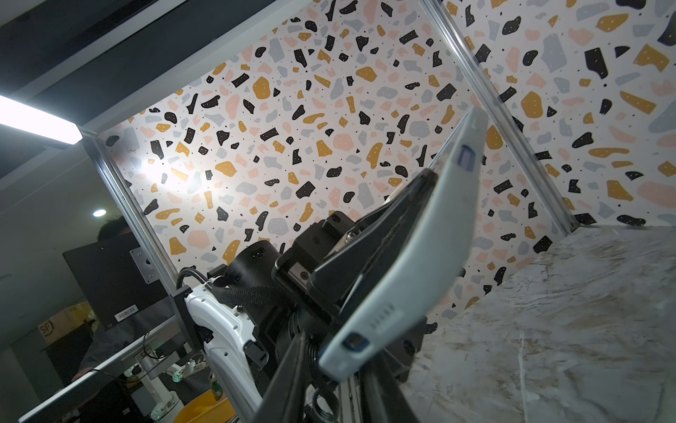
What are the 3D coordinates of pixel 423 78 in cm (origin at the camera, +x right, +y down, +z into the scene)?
(26.9, -36.5, 70.6)

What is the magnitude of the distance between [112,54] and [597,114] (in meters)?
2.659

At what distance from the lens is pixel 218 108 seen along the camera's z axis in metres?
0.711

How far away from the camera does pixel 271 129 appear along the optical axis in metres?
0.709

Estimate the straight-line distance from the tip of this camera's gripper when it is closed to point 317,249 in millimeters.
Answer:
71

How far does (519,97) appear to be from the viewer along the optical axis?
2.037ft

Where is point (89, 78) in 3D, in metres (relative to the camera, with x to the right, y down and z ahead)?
(-1.812, -0.915, 1.763)

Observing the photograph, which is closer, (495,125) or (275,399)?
(275,399)

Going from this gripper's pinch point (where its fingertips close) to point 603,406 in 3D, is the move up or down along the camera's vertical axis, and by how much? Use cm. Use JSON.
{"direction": "down", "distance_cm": 17.9}

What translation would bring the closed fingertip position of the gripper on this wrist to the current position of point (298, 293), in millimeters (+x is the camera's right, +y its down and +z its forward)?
(-22, -2, 55)

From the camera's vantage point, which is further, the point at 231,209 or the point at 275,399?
the point at 231,209

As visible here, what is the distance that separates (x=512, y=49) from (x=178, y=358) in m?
1.203

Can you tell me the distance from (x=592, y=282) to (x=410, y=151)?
18.56 inches

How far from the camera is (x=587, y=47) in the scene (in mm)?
456

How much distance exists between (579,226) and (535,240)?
106 mm

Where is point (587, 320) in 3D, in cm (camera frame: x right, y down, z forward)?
(43.1, 17.4, 40.1)

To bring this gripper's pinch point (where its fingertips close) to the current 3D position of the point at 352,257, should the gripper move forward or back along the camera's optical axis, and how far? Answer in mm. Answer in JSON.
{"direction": "forward", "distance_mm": 27}

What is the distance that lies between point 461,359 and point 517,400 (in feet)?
0.409

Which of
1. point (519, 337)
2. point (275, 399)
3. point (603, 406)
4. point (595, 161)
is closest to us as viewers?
point (275, 399)

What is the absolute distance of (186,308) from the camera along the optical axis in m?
0.378

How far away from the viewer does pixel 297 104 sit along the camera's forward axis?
71.4 centimetres

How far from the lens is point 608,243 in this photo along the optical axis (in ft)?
1.701

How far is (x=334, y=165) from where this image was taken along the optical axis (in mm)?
705

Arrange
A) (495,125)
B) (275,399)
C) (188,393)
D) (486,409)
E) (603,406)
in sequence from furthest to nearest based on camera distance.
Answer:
(188,393)
(495,125)
(486,409)
(603,406)
(275,399)

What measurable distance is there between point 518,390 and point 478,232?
401mm

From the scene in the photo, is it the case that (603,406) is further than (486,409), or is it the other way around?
(486,409)

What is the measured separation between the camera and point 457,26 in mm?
667
